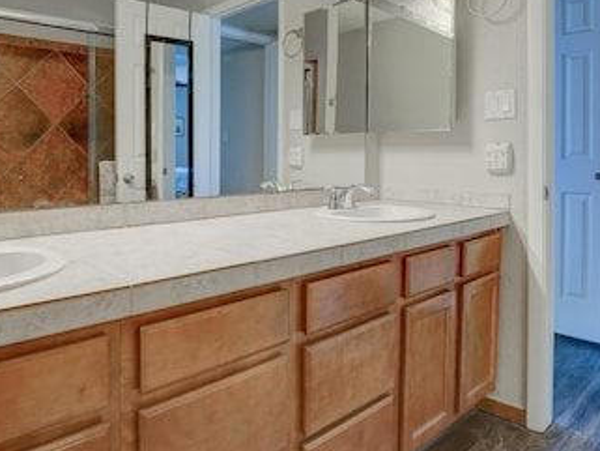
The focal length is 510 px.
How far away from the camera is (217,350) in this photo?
1091mm

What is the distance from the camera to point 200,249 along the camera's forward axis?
1244mm

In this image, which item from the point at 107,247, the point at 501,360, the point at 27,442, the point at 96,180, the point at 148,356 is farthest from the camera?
the point at 501,360

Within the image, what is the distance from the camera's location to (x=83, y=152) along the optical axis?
142 cm

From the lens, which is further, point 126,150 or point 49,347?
point 126,150

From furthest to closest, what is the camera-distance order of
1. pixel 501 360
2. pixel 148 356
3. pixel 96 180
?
pixel 501 360 → pixel 96 180 → pixel 148 356

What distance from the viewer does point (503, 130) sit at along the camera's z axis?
217cm

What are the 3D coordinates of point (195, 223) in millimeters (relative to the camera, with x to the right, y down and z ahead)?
(-363, -10, 1708)

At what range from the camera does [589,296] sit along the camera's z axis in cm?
321

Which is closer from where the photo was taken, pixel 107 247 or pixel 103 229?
pixel 107 247

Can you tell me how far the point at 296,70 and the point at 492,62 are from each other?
0.80 metres

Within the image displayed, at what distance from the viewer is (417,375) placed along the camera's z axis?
175cm

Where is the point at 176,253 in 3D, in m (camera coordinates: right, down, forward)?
(-0.30, 0.06, 1.19)

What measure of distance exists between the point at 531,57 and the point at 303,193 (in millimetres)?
1028

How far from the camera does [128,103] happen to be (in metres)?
1.52

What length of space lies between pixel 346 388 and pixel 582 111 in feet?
8.08

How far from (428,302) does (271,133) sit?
0.87 meters

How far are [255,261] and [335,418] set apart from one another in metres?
0.55

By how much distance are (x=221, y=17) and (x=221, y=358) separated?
1.25m

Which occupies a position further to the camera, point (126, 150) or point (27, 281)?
point (126, 150)

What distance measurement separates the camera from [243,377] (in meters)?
1.16

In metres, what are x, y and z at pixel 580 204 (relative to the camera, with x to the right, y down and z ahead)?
(1.56, -0.14, 3.17)

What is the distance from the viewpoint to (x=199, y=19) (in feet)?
5.58
